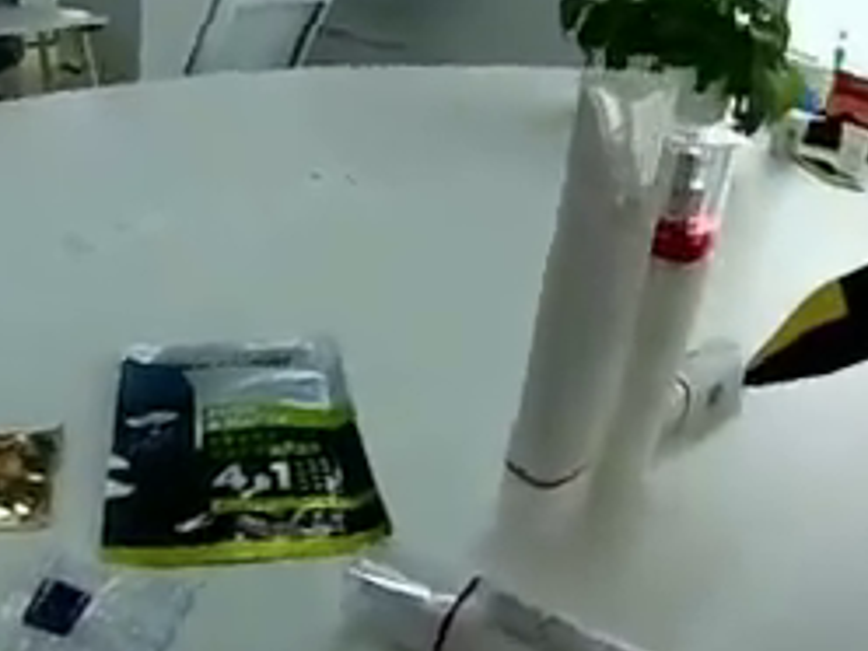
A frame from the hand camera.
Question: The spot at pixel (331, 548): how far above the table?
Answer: Approximately 0.0cm

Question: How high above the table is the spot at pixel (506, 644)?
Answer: Approximately 2.7cm

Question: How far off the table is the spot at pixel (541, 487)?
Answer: Approximately 3.2cm

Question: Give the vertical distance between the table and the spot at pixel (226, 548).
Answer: Approximately 0.0cm

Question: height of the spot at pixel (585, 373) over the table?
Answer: Approximately 8.3cm

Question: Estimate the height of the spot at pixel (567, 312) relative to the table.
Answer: Approximately 10.7cm

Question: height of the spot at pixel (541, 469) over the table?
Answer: Approximately 4.0cm

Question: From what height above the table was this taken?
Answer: Approximately 21.3cm

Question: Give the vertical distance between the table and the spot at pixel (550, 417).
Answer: Approximately 6.3cm

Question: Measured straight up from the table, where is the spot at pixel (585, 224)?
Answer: Approximately 13.9cm

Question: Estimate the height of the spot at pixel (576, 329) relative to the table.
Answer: Approximately 10.1cm

